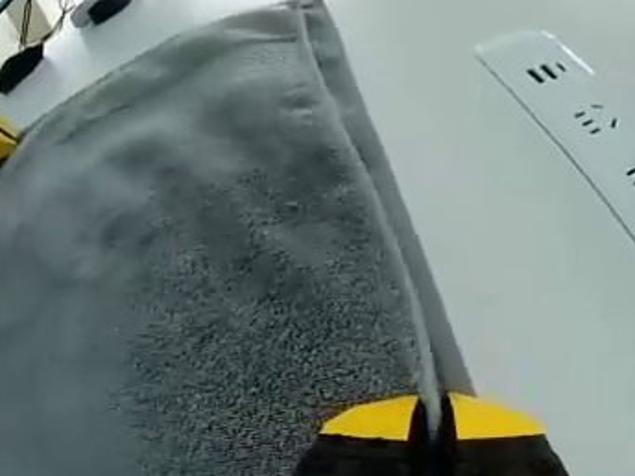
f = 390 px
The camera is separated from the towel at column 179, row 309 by 0.154 m.
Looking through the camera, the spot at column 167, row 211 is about 0.181 m away.
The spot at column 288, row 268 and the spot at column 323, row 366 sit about 0.040 m from each other.
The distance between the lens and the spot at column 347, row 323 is 0.132 m.
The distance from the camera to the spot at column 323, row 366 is 0.128 m.
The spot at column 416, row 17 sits 0.228 m from the camera.
